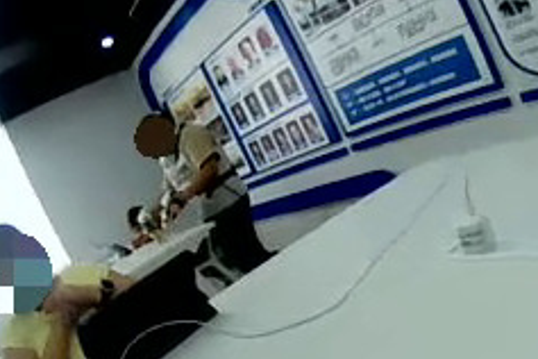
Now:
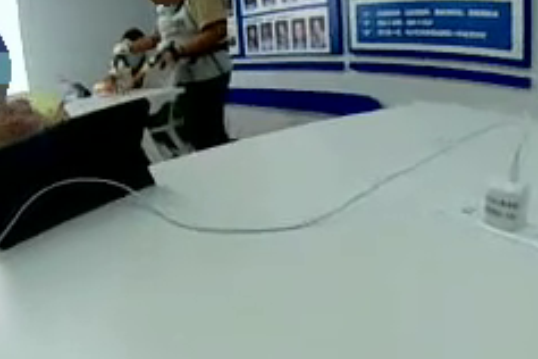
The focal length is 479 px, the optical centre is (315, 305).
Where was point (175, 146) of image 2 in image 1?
[225, 275]
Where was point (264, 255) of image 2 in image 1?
[311, 336]
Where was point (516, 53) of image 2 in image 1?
[487, 79]
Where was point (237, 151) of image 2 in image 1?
[274, 266]
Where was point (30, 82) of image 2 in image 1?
[70, 256]
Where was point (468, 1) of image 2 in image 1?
[427, 49]
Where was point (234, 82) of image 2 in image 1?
[256, 200]
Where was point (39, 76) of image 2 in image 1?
[76, 248]
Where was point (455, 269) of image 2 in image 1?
[445, 297]
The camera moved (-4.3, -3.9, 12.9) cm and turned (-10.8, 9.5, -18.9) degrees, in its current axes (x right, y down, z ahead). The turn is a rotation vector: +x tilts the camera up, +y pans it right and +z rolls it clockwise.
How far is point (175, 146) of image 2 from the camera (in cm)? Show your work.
Match in image 1: (225, 275)
Lens distortion: too large to triangulate
Depth ~ 220.7 cm
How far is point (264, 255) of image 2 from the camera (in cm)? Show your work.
Match in image 1: (311, 336)
Lens distortion: small
With the camera's turn undone = (311, 336) rotated by (10.8, -9.5, 18.9) degrees = (237, 230)
Shift in x = 237 - 264 = -27 px
Pixels from centre = 237 - 315 = -78 px
Depth = (focal length * move right - pixels from centre * move ahead) / shift = (479 * (-4.3) - (-78) * 12.9) / (-27) = (-2059.7 - (-1006.2)) / (-27) = -1053.5 / (-27) = 39.0 cm
